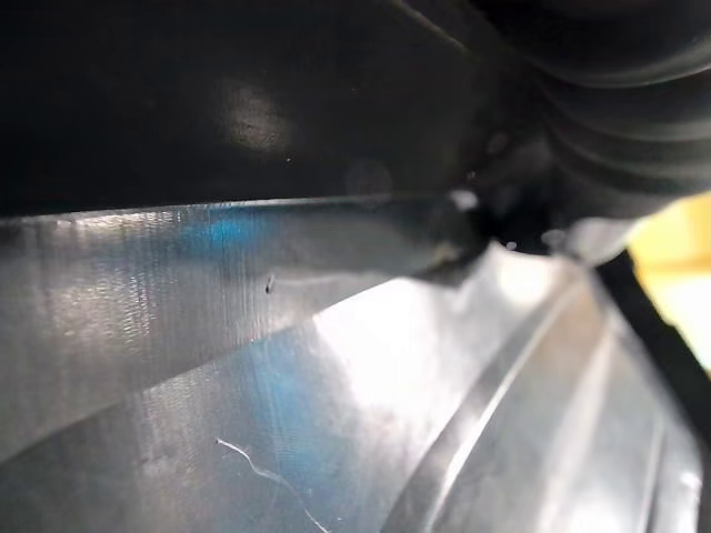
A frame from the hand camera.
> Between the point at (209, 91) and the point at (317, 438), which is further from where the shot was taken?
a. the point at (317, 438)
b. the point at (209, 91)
a
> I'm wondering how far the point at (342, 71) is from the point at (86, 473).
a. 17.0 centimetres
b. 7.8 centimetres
b
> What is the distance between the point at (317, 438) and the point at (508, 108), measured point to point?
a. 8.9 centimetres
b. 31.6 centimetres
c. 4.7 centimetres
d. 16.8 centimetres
a
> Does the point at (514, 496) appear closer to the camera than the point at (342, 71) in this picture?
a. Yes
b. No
b
